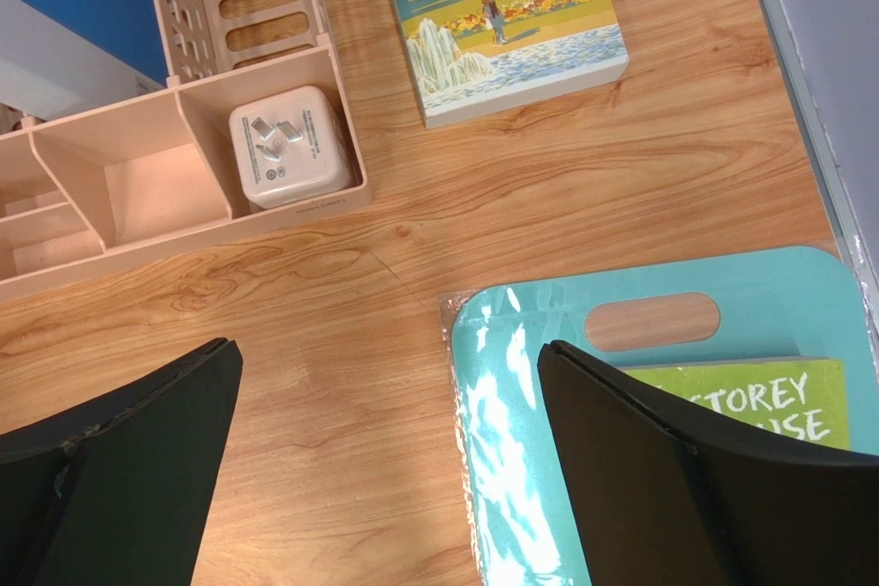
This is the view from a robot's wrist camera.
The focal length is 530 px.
**Question:** Which side of the white cube-shaped plug adapter at (x=286, y=133) do I put my fingers on to slide it closer to the gripper, left or right, in the camera view?
1. right
2. left
**Answer:** 2. left

**Question:** Turn the image a quarter turn counterclockwise. Which of the white cube-shaped plug adapter at (x=286, y=133) or the green book at (x=782, y=395) would then be further right?
1. the green book
2. the white cube-shaped plug adapter
**Answer:** 1. the green book

**Question:** To keep a tool well away from the green book at (x=782, y=395), on which side of the white cube-shaped plug adapter at (x=286, y=133) should it wait, left or right in the image?
1. right
2. left
**Answer:** 2. left

